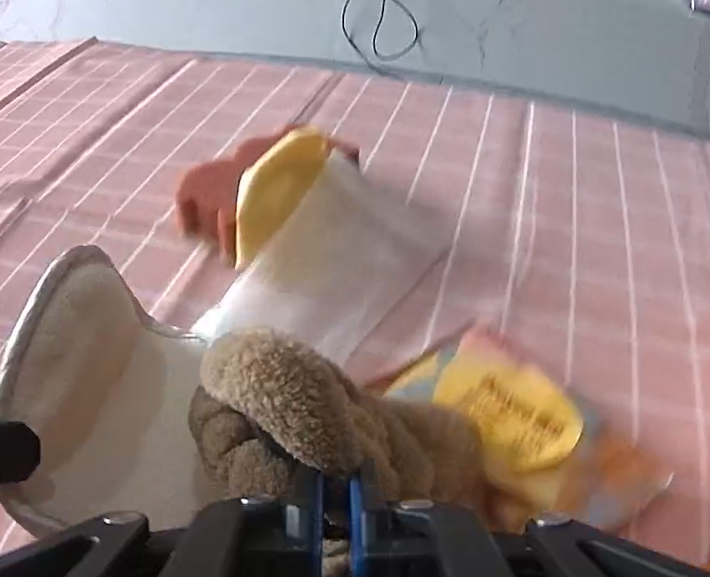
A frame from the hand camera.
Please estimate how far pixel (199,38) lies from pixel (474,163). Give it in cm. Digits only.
142.7
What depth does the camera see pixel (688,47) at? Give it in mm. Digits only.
1257
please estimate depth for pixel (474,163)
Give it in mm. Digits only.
460
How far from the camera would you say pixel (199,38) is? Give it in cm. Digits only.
163.5
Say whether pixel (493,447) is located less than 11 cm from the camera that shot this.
Nope
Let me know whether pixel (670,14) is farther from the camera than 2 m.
Nope
